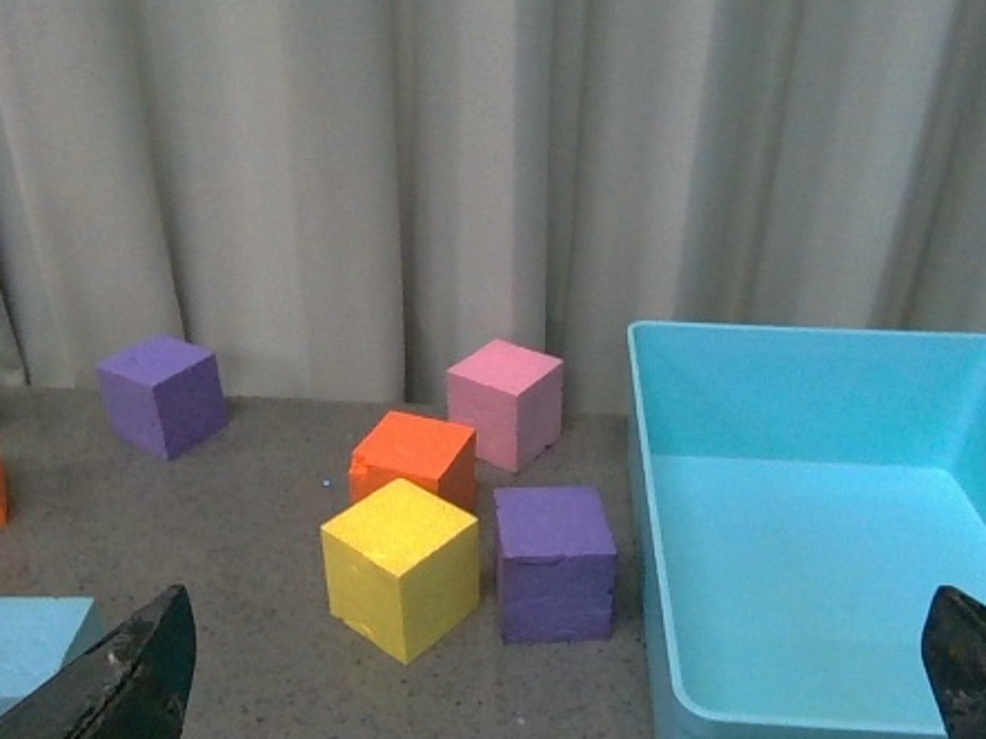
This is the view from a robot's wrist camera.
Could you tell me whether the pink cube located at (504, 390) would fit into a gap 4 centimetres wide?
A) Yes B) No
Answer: B)
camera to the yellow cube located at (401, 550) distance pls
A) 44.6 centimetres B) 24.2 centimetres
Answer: A)
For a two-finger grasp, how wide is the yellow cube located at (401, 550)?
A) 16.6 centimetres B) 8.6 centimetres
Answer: B)
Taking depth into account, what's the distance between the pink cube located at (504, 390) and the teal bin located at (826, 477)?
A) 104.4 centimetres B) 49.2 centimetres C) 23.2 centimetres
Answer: C)
